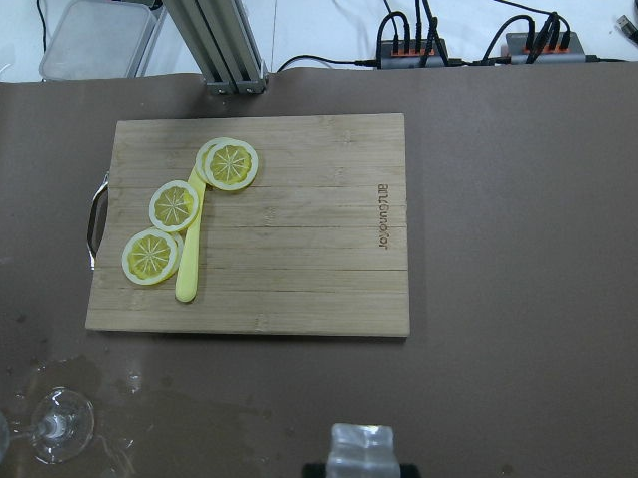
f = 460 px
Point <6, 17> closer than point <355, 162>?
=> no
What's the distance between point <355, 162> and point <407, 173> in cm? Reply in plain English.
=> My estimate is 6 cm.
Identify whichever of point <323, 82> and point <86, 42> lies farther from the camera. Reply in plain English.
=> I think point <86, 42>.
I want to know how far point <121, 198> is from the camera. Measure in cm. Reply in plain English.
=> 51 cm from the camera.
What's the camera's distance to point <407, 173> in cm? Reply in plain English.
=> Maybe 50 cm.
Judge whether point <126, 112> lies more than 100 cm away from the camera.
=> no
